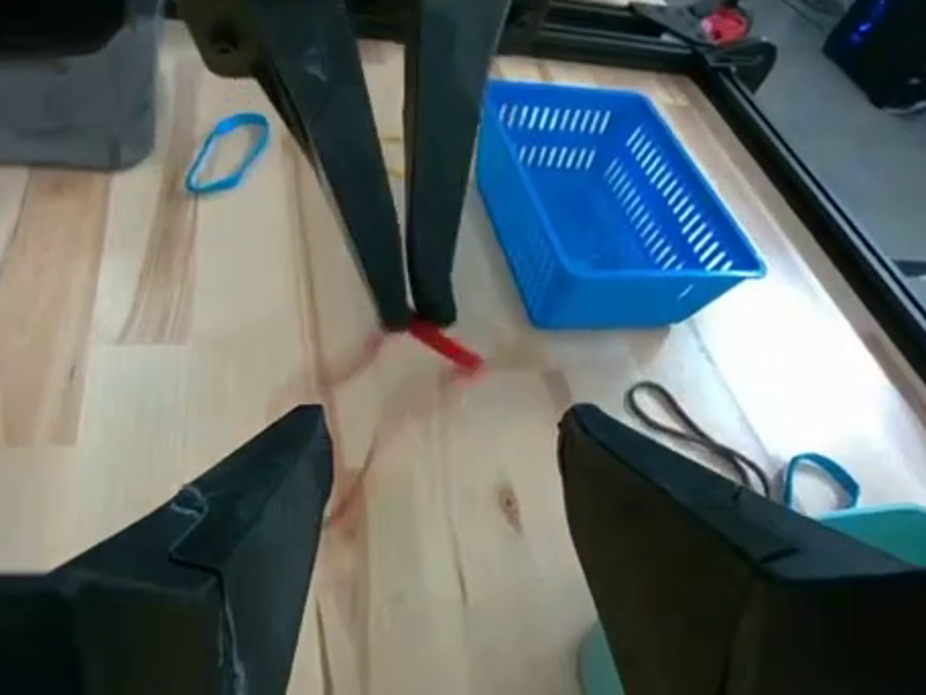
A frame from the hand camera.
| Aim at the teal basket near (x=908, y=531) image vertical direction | down |
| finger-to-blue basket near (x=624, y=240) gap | 324 mm |
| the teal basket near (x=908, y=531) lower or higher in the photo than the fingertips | lower |
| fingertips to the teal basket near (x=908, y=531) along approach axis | 105 mm |
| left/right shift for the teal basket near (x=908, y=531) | right 182 mm |
